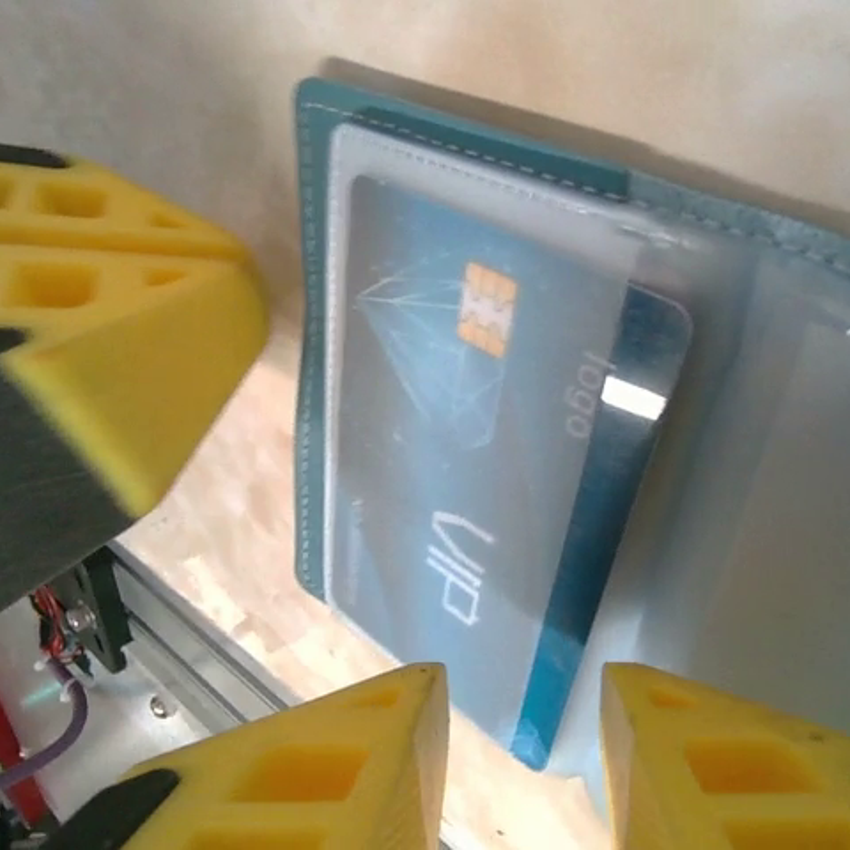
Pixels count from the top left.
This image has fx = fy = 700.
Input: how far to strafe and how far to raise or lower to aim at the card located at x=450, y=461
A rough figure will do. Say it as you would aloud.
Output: Left by zero inches, up by one inch
